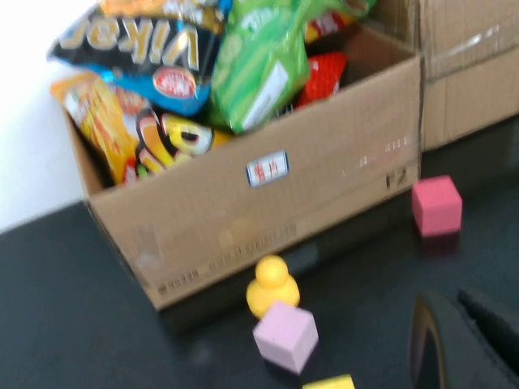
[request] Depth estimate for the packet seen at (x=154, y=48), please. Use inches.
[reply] 15.7 inches.
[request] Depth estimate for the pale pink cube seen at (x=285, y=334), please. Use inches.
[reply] 15.3 inches.
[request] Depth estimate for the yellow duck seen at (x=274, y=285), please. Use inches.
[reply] 17.0 inches.
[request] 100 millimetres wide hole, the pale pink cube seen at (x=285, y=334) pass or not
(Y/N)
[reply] Y.
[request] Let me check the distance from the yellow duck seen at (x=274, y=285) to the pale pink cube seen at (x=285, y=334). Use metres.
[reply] 0.053 metres.
